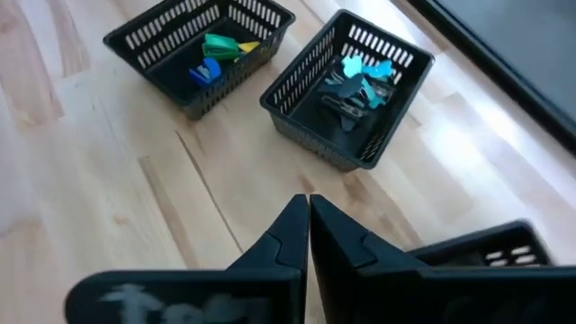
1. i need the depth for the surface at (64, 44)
33.0 centimeters
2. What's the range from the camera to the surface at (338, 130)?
31.1 centimeters
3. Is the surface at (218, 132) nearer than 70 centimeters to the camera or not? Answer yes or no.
yes
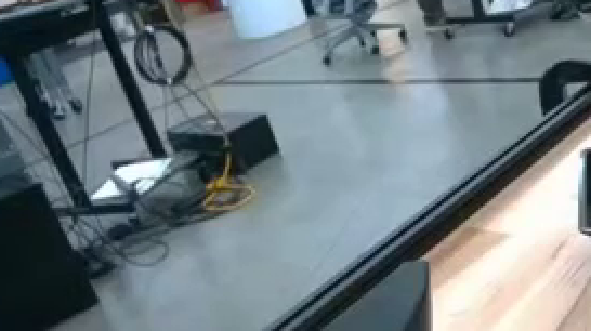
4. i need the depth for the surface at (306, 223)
249.4 centimeters
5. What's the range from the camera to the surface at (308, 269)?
218.1 centimeters
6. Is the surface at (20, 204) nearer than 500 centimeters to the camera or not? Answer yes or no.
yes
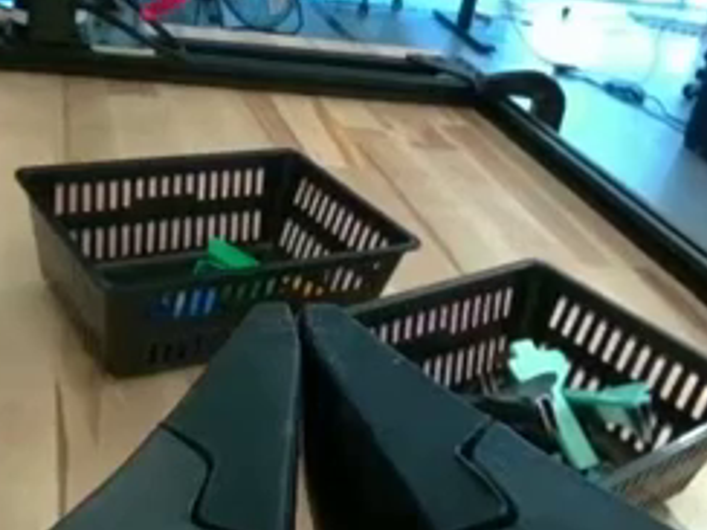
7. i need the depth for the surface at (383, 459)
7.4 centimeters
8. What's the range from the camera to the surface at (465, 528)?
6.3 centimeters
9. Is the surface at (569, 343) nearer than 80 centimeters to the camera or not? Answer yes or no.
yes
